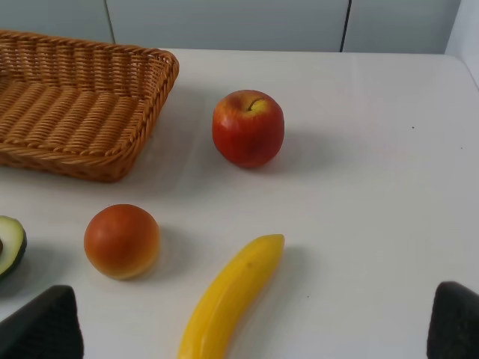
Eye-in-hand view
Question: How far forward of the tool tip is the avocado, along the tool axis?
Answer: Around 10.2 inches

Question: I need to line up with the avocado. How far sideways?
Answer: Left 7.8 inches

